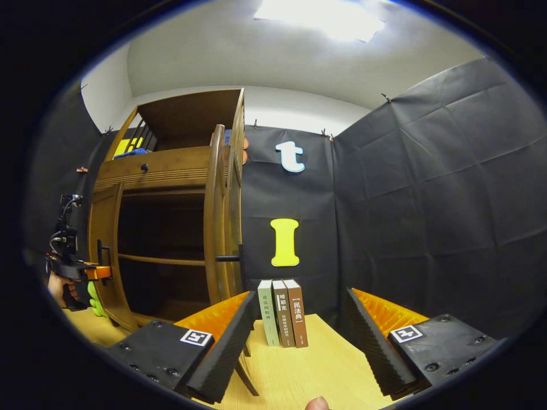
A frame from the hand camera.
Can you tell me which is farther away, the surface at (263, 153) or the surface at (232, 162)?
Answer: The surface at (263, 153).
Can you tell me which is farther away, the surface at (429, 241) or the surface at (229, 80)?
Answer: The surface at (229, 80).
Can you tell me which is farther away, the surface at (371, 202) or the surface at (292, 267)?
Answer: The surface at (292, 267).
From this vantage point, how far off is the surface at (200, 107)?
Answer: Roughly 77.8 centimetres.
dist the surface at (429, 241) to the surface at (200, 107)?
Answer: Roughly 126.9 centimetres.
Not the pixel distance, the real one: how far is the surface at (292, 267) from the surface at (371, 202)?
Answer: Roughly 64.2 centimetres.
